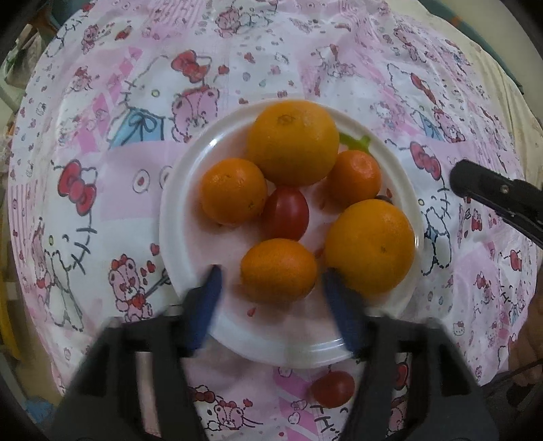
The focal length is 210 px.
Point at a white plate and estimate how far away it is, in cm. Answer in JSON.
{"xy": [183, 217], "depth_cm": 12.3}
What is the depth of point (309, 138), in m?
0.114
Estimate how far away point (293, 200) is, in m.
0.131
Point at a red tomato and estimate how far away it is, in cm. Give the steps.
Position in the image: (287, 214)
Edge pixels: (262, 211), (309, 215)
Size in the image = sqrt((309 - 262)^2 + (215 - 211)^2) = 47 px
Actual size: about 3.0 cm
Depth = focal length * actual size / size in the image = 210 * 3.0 / 47 = 13.4 cm
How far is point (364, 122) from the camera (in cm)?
17.8
